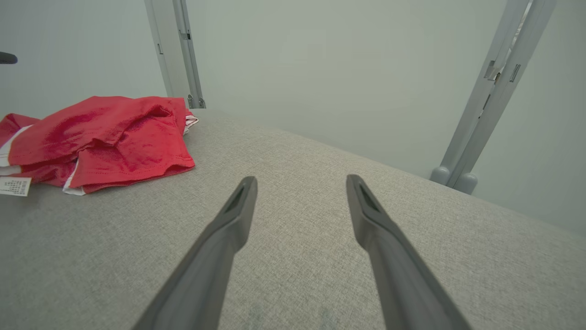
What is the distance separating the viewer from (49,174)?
10.40 inches

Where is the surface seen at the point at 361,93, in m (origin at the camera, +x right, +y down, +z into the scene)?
(0.181, -0.185, 0.578)

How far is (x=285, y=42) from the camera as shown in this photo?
0.62 metres

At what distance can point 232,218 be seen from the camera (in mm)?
84

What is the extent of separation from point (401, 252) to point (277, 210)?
18.7cm

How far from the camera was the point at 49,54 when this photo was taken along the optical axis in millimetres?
546

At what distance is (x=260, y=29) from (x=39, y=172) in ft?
1.97

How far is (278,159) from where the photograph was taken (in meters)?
0.34

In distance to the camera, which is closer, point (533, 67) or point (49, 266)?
point (49, 266)

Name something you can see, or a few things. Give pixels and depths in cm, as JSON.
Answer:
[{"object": "garment", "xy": [101, 137], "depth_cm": 26.8}]

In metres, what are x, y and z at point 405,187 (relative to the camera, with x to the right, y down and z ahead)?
(0.145, 0.028, 0.285)

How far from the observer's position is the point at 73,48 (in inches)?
23.00

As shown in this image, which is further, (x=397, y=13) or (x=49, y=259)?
(x=397, y=13)

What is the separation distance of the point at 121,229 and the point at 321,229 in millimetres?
200

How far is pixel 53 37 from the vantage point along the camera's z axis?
0.54 meters

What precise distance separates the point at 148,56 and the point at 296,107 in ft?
1.78

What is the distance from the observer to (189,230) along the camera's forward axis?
0.22m

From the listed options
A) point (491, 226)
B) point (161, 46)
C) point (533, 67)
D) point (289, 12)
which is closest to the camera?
point (491, 226)
